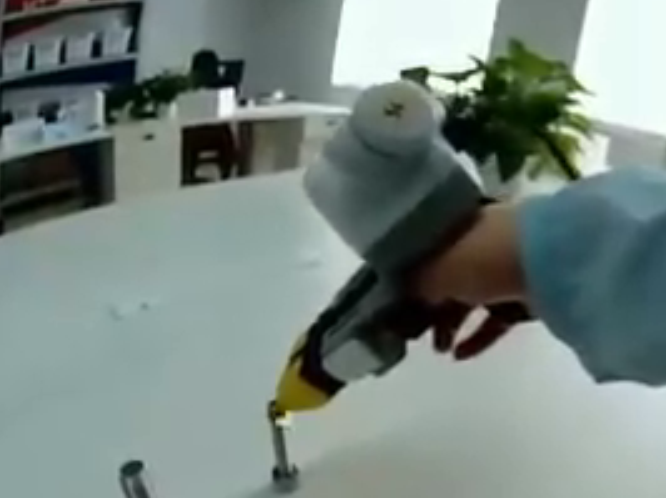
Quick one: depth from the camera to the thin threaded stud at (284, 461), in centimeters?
In this image, the depth of the thin threaded stud at (284, 461) is roughly 34.5 cm.
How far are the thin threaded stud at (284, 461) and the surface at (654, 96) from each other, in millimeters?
The thin threaded stud at (284, 461) and the surface at (654, 96) sit about 2666 mm from each other.
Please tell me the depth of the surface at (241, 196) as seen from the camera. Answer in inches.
The depth of the surface at (241, 196) is 45.2 in.
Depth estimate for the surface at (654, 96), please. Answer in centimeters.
From the viewpoint of this photo, the surface at (654, 96) is 225.9 cm away.
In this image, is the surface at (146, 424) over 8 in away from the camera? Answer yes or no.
yes
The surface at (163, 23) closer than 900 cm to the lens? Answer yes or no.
yes
